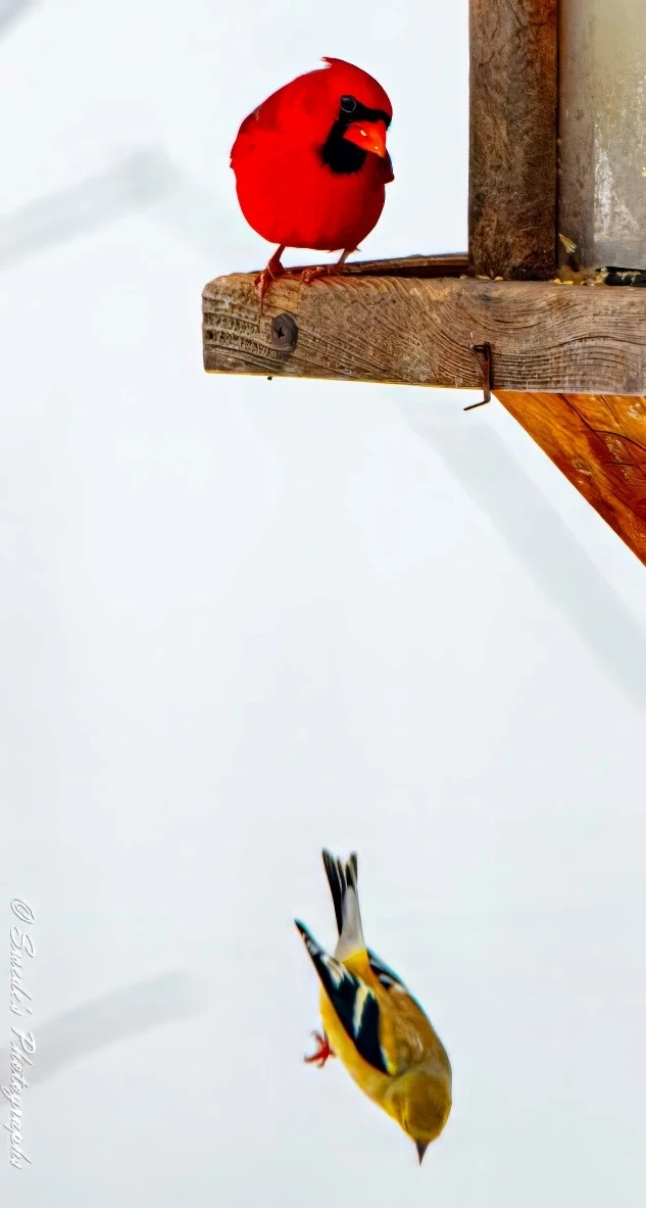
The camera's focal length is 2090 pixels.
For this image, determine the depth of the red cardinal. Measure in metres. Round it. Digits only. 1.04
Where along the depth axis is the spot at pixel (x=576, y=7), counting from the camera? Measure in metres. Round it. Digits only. 1.04
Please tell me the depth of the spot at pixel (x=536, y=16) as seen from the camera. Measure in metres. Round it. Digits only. 1.04
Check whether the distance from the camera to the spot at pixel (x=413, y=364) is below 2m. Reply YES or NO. YES
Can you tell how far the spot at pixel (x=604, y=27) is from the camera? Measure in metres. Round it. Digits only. 1.02
